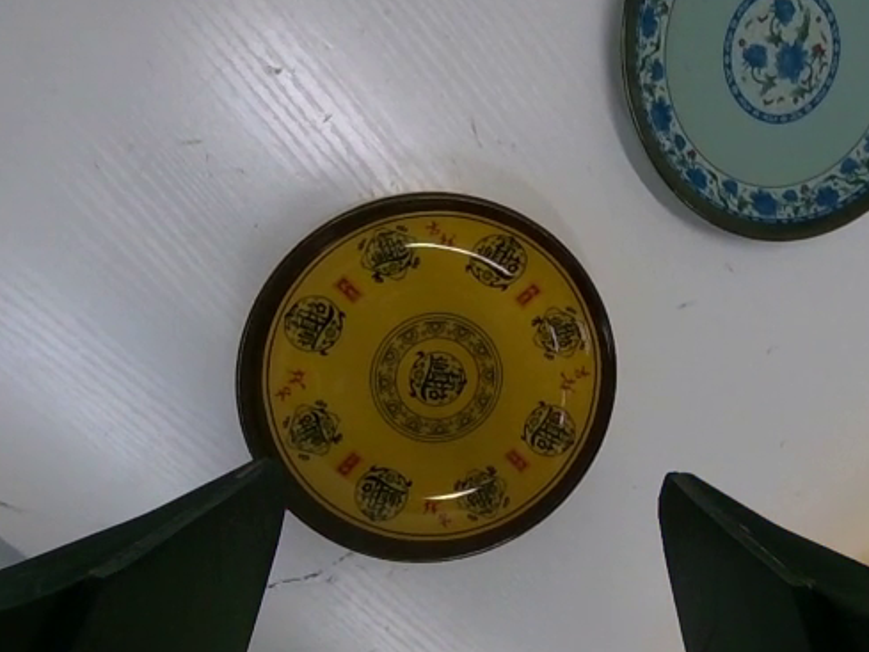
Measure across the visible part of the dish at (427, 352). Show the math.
Real size ≈ 15.0 cm
Opposite edges: (327, 225), (528, 527)
Apparent size = √((528 - 327)² + (527 - 225)²) = 363 px
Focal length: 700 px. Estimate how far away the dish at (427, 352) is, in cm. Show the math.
Depth = focal length · real size / apparent size = 700 · 15.0 / 363 = 28.9 cm
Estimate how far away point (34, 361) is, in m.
0.257
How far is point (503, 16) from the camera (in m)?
0.260
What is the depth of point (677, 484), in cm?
13.8
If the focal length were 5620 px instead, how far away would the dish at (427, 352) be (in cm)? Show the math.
Depth = focal length · real size / apparent size = 5620 · 15.0 / 363 = 232.2 cm
